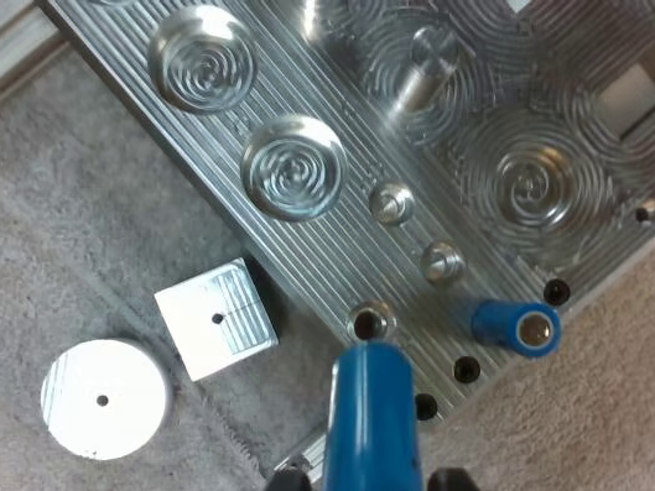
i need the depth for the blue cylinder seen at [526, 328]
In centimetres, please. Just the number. 24.6
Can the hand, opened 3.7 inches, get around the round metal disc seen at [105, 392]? Yes.
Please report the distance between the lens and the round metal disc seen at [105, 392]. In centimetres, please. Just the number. 31.0
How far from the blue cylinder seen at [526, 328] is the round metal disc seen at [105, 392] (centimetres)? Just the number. 17.1
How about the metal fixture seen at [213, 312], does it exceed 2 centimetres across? Yes.
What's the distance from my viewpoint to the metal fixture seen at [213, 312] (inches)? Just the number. 12.3
